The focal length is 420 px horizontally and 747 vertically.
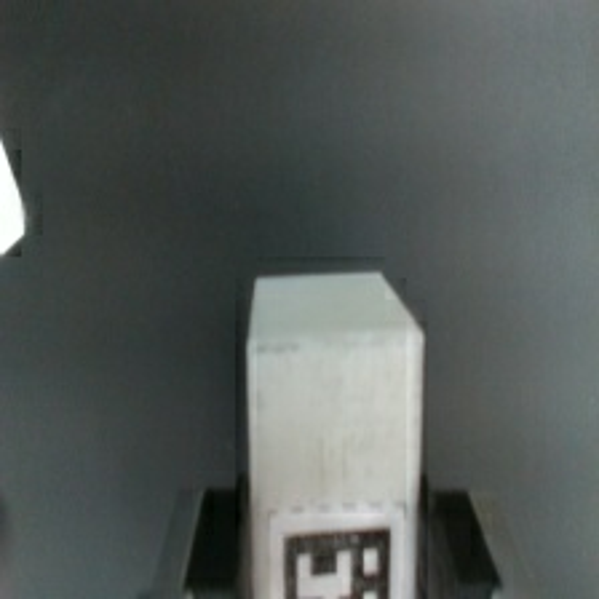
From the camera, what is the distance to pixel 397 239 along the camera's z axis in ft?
0.437

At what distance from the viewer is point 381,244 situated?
133mm

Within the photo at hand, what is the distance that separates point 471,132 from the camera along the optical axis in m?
0.129

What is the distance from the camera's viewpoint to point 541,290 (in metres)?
0.134

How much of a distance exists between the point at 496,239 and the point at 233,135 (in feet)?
0.275

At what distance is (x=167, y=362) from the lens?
0.138 meters

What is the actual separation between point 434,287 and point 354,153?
0.115 feet

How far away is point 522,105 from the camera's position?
12.8 cm

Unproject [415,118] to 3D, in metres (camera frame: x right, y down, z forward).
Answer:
(0.034, -0.030, 0.129)

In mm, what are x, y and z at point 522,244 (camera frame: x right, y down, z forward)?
(69, -9, 133)

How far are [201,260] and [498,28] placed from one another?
99 millimetres

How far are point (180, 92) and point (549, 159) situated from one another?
0.372 ft

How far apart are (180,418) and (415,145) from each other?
3.56 inches

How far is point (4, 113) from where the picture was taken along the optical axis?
130 millimetres

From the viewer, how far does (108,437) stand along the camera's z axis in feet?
0.464

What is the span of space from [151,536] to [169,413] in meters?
0.026

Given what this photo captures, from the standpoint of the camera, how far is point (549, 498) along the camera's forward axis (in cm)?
14.2

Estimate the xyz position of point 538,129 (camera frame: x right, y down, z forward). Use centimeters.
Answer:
(7.2, -2.8, 12.9)
